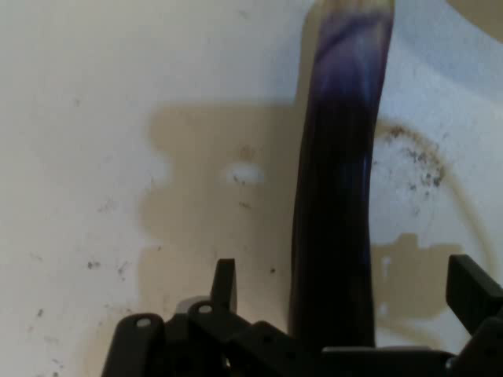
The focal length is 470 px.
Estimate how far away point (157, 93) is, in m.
0.228
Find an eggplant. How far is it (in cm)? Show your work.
Position in the image: (331, 294)
Endpoints: (299, 172), (369, 176)
Apparent size = √((369 − 299)² + (176 − 172)²) = 70 px
Physical size ≈ 2.8 cm
Distance from the camera = focal length × physical size / apparent size = 470 × 2.8 / 70 = 18.8 cm
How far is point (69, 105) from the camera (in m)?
0.233
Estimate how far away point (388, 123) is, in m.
0.220
